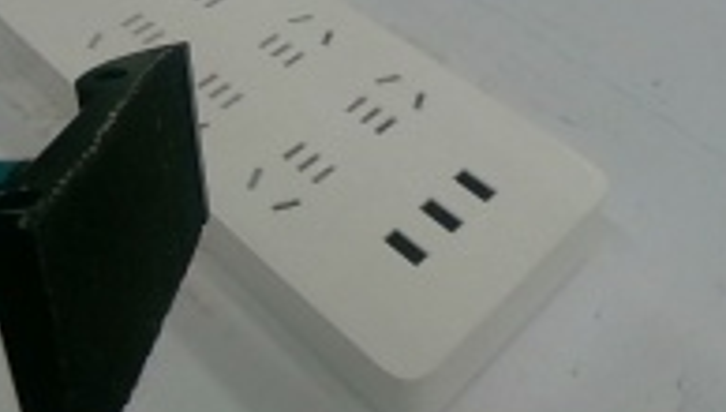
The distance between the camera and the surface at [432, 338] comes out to 20 centimeters.
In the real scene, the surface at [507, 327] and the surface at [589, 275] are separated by 4 centimeters, point to point.
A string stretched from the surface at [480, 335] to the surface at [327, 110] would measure 8 centimeters.
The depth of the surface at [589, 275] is 24 centimeters.
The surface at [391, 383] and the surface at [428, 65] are 10 centimeters apart.
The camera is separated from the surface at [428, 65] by 26 centimeters.
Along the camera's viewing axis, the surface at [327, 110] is 25 centimeters out.
